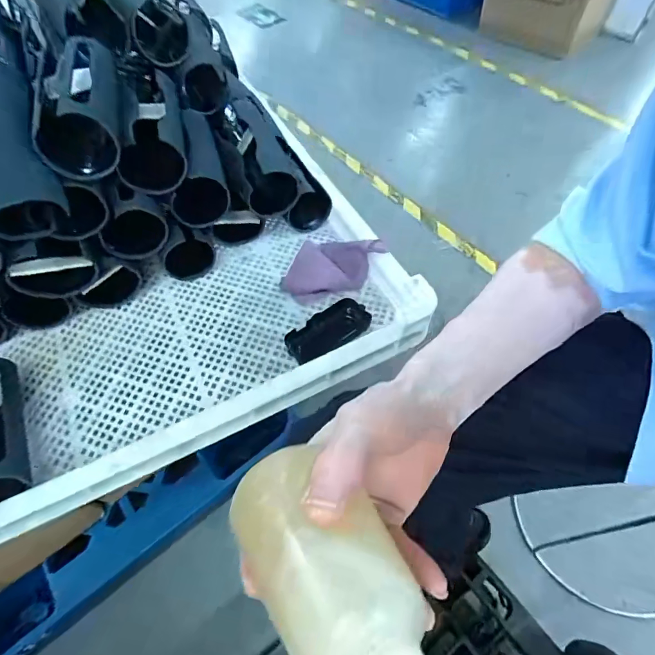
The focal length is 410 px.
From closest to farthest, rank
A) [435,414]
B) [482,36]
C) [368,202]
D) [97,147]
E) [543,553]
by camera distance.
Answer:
[435,414] → [97,147] → [543,553] → [368,202] → [482,36]

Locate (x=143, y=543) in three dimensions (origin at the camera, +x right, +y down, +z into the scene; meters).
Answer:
(-0.332, 0.389, 0.743)

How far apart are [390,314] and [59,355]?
0.430 metres

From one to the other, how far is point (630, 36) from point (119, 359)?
233.9 centimetres

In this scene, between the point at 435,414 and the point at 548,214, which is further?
the point at 548,214

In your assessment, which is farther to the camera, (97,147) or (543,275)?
(97,147)

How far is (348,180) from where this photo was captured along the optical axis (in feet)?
4.406

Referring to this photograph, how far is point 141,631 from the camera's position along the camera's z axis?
0.723 metres

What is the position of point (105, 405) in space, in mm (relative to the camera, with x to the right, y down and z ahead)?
(-265, 93, 490)

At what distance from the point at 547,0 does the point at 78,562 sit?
2.271 meters

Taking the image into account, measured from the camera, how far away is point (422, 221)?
1.270 metres

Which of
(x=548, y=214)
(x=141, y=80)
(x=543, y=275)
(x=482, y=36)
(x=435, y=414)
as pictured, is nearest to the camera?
(x=435, y=414)

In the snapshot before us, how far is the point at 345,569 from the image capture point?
170 mm

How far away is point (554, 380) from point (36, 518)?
0.503 meters

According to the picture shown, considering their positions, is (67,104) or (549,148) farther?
(549,148)

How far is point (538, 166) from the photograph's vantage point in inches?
67.94

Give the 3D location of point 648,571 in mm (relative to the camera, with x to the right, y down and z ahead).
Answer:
(586, 445, 751)

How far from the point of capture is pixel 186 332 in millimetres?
540

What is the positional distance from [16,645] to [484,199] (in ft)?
6.549

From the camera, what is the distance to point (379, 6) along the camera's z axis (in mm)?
1974

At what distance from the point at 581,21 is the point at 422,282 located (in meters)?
1.861

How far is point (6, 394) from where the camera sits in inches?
18.25

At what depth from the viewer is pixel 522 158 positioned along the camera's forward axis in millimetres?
1708
